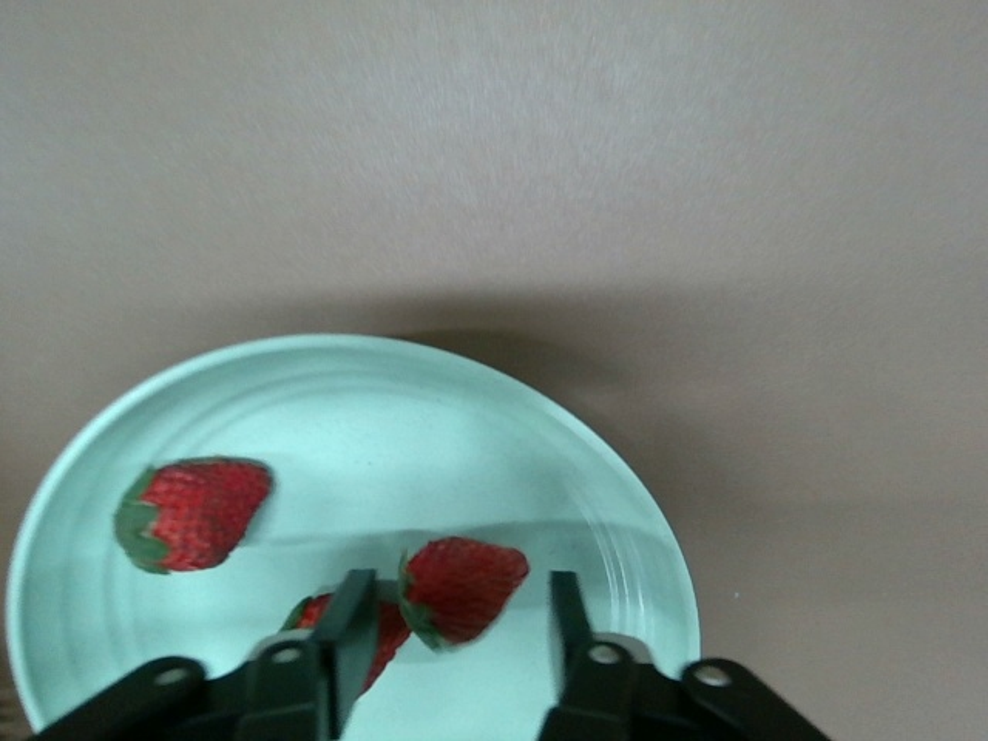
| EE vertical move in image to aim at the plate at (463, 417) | Up. |
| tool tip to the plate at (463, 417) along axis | 1.4 cm. |
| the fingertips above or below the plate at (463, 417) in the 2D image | Below. |
